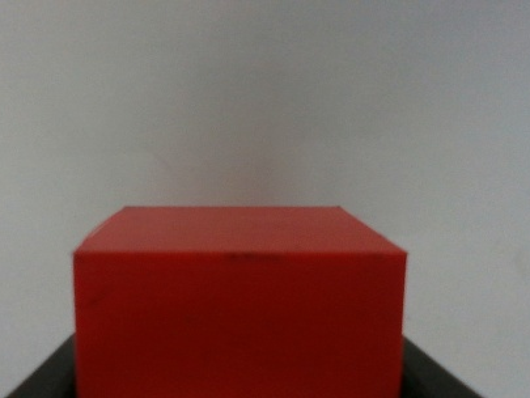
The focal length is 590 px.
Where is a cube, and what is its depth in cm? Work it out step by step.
Pixel: (237, 342)
Endpoints: (75, 339), (401, 339)
Size in pixels = 401 − 75 = 326 px
Physical size ≈ 5.2 cm
Distance from the camera = focal length × physical size ÷ size in pixels = 590 × 5.2 ÷ 326 = 9.4 cm
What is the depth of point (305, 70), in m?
0.163
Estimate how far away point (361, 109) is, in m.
0.166
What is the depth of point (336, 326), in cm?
9.3
